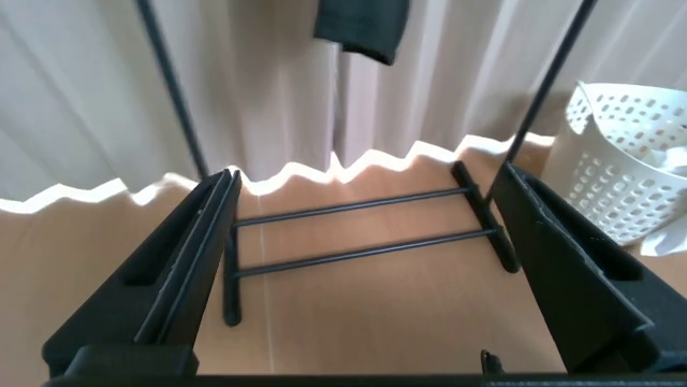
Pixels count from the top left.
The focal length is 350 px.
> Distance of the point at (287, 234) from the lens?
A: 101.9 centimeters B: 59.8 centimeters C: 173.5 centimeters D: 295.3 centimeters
A
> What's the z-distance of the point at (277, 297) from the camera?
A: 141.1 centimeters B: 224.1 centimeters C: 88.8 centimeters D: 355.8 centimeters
C
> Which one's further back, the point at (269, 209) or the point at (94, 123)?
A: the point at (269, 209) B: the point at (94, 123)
A
